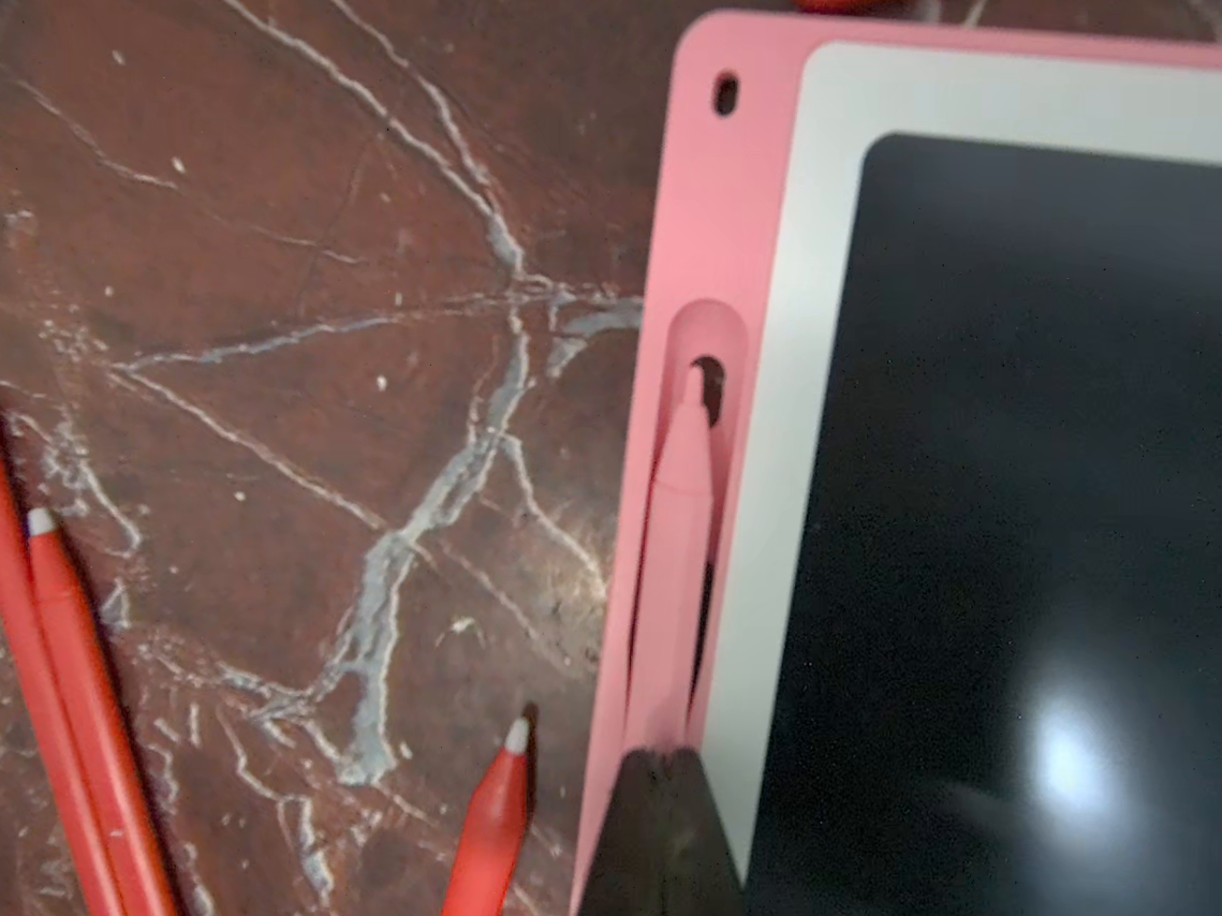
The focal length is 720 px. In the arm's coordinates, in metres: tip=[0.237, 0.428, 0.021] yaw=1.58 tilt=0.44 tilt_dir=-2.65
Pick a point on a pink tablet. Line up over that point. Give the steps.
Pink tablet: pixel (1200, 618)
Going straight down, the gripper lands at: (674, 745)
Gap right in the picture ~ 0.061 m
Gap up in the picture ~ 0.025 m
Picture right, in the arm's axes = (cos(yaw), sin(yaw)) = (cos(1.58), sin(1.58)) = (-0.009, 1.000)
Picture up, in the arm's axes = (-sin(yaw), cos(yaw)) = (-1.000, -0.009)
Move = gap right * picture right + gap up * picture up = 0.061 * (-0.009, 1.000) + 0.025 * (-1.000, -0.009) = (-0.026, 0.061) m
New position = tip + move = (0.237, 0.428) + (-0.026, 0.061) = (0.211, 0.489) m
Distance to move = sqrt((-0.026)**2 + 0.061**2) = 0.066 m
Lined up to begin with (within 0.02 m)? 0.066 >= 0.02, so no
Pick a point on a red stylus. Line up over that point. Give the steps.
Red stylus: pixel (498, 810)
Going straight down, the gripper lands at: (674, 745)
Gap right in the picture ~ -0.026 m
Gap up in the picture ~ -0.012 m
Picture right, in the arm's axes = (cos(yaw), sin(yaw)) = (cos(1.58), sin(1.58)) = (-0.009, 1.000)
Picture up, in the arm's axes = (-sin(yaw), cos(yaw)) = (-1.000, -0.009)
Move = gap right * picture right + gap up * picture up = -0.026 * (-0.009, 1.000) + (-0.012) * (-1.000, -0.009) = (0.012, -0.026) m
New position = tip + move = (0.237, 0.428) + (0.012, -0.026) = (0.249, 0.402) m
Distance to move = sqrt(0.012**2 + (-0.026)**2) = 0.029 m
Lined up to begin with (within 0.02 m)? 0.029 >= 0.02, so no
